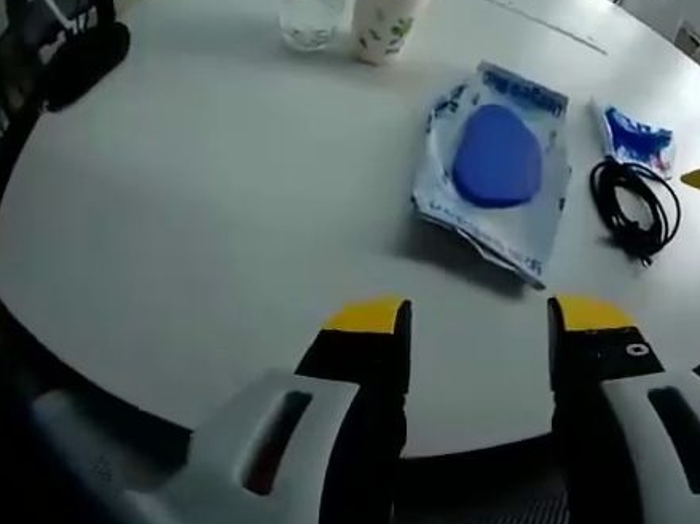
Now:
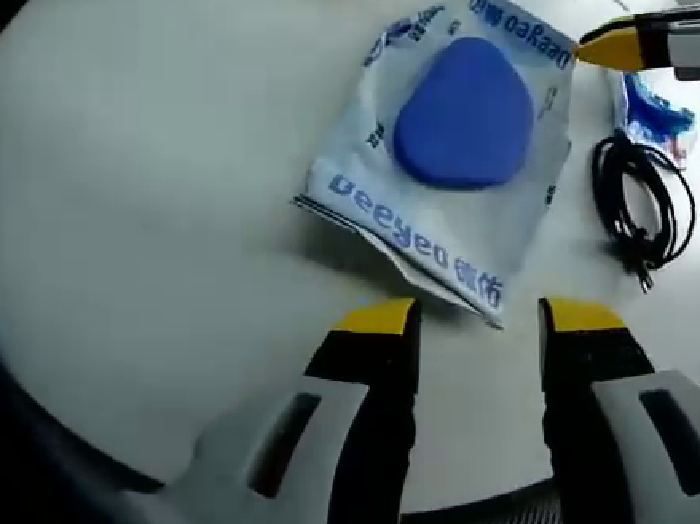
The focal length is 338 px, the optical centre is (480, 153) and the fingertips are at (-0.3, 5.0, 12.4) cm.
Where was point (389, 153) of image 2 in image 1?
[454, 188]
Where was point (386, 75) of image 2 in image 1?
[441, 138]
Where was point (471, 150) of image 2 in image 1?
[504, 181]
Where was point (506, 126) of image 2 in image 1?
[524, 163]
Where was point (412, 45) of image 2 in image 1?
[451, 115]
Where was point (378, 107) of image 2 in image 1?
[442, 159]
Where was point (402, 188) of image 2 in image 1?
[466, 208]
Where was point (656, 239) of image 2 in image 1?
[650, 229]
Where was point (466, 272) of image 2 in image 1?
[516, 257]
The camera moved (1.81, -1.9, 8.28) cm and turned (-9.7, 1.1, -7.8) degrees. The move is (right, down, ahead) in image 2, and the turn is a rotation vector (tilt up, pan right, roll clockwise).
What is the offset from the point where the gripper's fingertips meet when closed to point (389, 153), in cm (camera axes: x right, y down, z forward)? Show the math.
In image 1: (454, 188)
Lens distortion: small
Corrected for the turn = (454, 188) rotated by (9.7, -1.1, 7.8) degrees = (447, 127)
Shift in x = 447 - 389 = 58 px
Pixels from centre = 447 - 480 = -33 px
Depth = (focal length × move right - pixels from centre × move ahead) / shift = (338 × 1.81 - (-33) × 8.28) / 58 = (611.78 - (-273.24)) / 58 = 885.02 / 58 = 15.3 cm
Right of the camera = (x - centre x) × depth / focal length = (389 - 480) × 15.3 / 338 = -4.1 cm
Down from the camera = (y - centre y) × depth / focal length = (153 - 153) × 15.3 / 338 = 0.0 cm
Offset = (right, down, depth) - fingertips = (-4.1, 0.0, 15.3) - (-0.3, 5.0, 12.4) = (-3.8, -5.0, 2.9) cm
If I closed now, would that point be between the fingertips? no
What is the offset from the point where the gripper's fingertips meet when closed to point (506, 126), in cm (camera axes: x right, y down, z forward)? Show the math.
In image 1: (524, 163)
Lens distortion: small
Corrected for the turn = (524, 163) rotated by (9.7, -1.1, 7.8) degrees = (520, 111)
Shift in y = 111 - 126 = -15 px
Pixels from centre = 111 - 153 = -42 px
Depth = (focal length × move down - pixels from centre × move ahead) / shift = (338 × (-1.9) - (-42) × 8.28) / (-15) = (-642.2 - (-347.76)) / (-15) = -294.44 / (-15) = 19.6 cm
Right of the camera = (x - centre x) × depth / focal length = (506 - 480) × 19.6 / 338 = 1.5 cm
Down from the camera = (y - centre y) × depth / focal length = (126 - 153) × 19.6 / 338 = -1.6 cm
Offset = (right, down, depth) - fingertips = (1.5, -1.6, 19.6) - (-0.3, 5.0, 12.4) = (1.8, -6.6, 7.2) cm
If I closed now, would that point be between the fingertips? no
